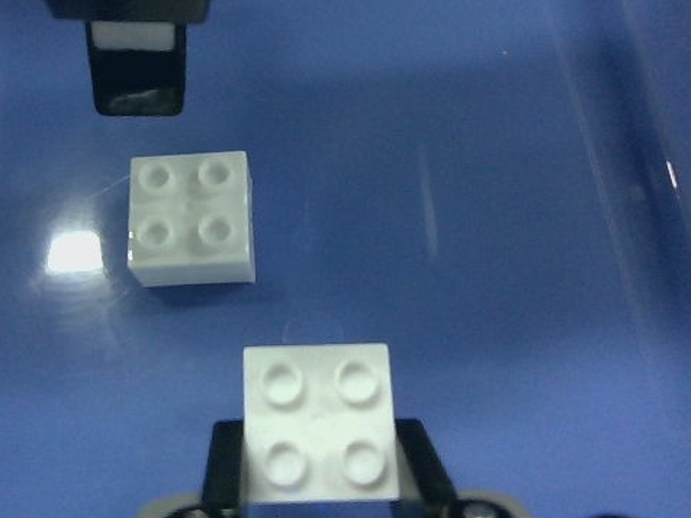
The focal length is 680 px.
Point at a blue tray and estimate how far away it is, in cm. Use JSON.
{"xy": [498, 161], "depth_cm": 20.1}
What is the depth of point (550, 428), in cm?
17.3
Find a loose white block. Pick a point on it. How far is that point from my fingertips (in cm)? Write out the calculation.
Where the fingertips would meet: pixel (316, 462), depth ≈ 16.0 cm
Loose white block: pixel (190, 215), depth ≈ 17.6 cm
Forward = object depth - fingertip depth = 17.6 - 16.0 = 1.6 cm
Right of the fingertips ≈ -3.2 cm
Down from the fingertips ≈ -5.9 cm
Total distance = √(forward² + right² + down²) = √(1.6² + (-3.2)² + (-5.9)²) = 6.9 cm
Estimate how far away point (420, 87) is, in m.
0.211
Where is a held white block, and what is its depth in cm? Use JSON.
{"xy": [317, 415], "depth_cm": 14.1}
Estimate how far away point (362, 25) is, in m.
0.220
